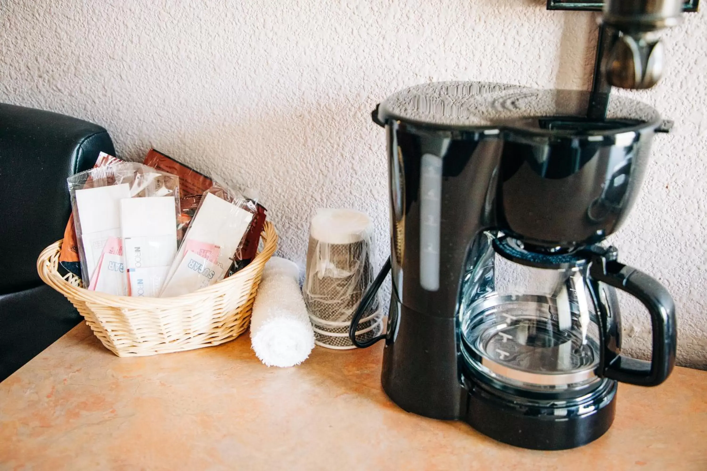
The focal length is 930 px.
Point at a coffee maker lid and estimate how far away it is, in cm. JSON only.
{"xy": [513, 109], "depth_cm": 67.8}
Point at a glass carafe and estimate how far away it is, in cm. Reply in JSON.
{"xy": [548, 318], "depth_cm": 71.9}
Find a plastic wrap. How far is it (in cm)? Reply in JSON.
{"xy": [124, 224], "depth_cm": 85.0}
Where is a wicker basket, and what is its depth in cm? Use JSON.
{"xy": [164, 313], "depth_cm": 81.3}
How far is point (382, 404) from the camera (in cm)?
77.7
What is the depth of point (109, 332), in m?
0.828
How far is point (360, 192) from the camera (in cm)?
89.5
